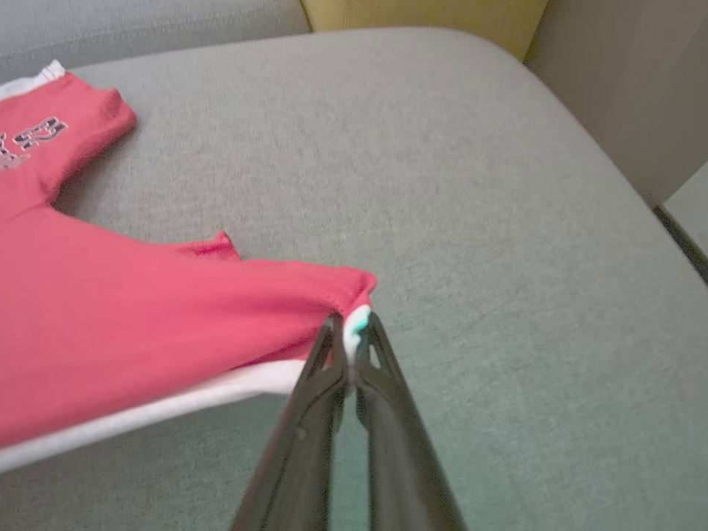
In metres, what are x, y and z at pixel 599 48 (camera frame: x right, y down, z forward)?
(0.292, -0.258, 0.448)

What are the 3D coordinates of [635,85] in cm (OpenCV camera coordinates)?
(31.8, -20.4, 42.3)

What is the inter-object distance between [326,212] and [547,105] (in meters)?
0.24

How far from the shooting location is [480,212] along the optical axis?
0.810 ft

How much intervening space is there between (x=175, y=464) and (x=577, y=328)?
22.0cm

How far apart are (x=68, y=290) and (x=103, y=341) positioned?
0.04 m

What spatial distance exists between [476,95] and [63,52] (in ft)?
1.51

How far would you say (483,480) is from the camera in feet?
0.53

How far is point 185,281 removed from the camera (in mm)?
170

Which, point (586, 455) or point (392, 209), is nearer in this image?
point (586, 455)

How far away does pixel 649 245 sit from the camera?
0.25m

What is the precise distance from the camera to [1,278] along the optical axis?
0.17m

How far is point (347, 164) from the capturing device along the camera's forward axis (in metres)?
0.26

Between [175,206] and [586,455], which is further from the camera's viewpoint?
[175,206]

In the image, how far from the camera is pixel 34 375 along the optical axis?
0.14 metres

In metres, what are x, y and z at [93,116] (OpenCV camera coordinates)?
(-0.183, -0.105, 0.256)

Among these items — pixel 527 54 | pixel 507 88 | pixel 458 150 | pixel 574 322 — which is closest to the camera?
pixel 574 322

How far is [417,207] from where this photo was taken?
243 mm

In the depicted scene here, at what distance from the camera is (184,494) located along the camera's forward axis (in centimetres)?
14.8

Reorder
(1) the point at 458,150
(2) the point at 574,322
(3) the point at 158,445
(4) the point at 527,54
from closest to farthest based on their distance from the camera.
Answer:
(3) the point at 158,445
(2) the point at 574,322
(1) the point at 458,150
(4) the point at 527,54

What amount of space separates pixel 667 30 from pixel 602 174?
232mm

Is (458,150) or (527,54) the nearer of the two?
(458,150)

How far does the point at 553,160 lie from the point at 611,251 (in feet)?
0.29
